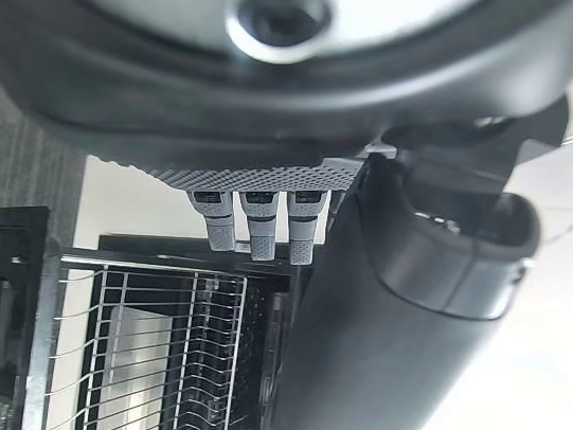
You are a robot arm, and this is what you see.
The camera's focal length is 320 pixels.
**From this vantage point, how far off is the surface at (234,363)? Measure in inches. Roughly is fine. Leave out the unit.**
21

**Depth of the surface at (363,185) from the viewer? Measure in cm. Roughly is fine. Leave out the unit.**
7

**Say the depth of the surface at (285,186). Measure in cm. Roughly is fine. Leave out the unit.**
11

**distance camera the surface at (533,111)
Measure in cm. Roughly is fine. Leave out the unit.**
7

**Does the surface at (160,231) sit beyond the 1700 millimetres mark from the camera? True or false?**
False

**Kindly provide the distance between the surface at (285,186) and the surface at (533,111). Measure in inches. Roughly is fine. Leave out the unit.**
3

